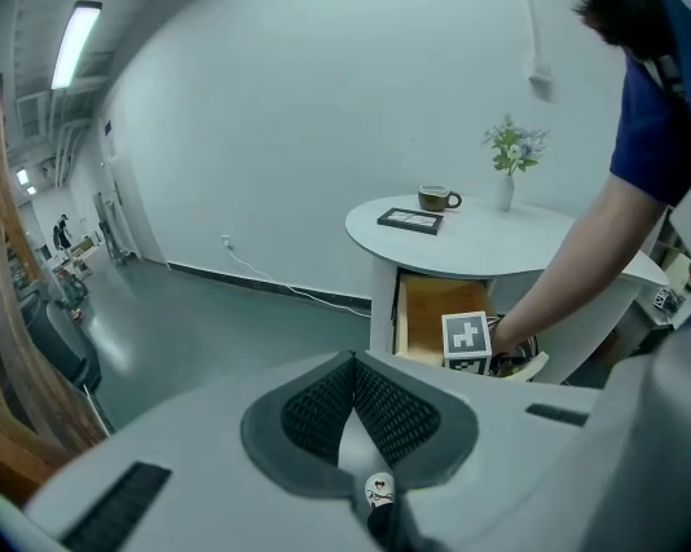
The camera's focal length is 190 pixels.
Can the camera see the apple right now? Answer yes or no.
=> no
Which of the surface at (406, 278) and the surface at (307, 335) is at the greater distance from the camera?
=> the surface at (307, 335)
